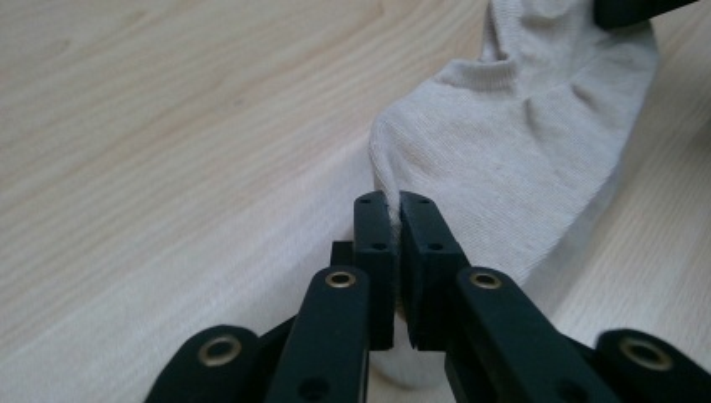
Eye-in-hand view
quick q: the sock at (522, 151) under 12 in from the cam? Return JSON. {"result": true}
From the camera's point of view, is pixel (384, 220) or pixel (565, 198) farther away? Return JSON. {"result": "pixel (565, 198)"}
Is pixel (383, 153) less than 2 in out from the lens? Return JSON. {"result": false}
Does the gap between the lens and pixel (46, 98) exceed 16 in? Return JSON. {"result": false}
